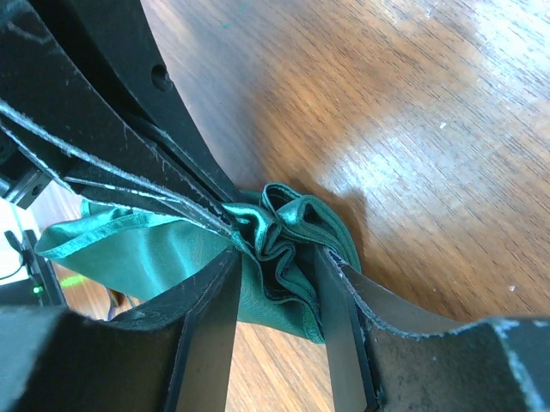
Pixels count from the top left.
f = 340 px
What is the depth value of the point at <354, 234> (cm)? 14.4 centimetres
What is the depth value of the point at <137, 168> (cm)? 11.4 centimetres
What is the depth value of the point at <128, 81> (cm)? 10.4 centimetres
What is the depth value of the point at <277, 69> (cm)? 15.8 centimetres
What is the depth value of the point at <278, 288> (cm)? 15.0 centimetres
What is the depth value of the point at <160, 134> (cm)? 12.0 centimetres
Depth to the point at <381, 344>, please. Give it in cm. 5.8 centimetres
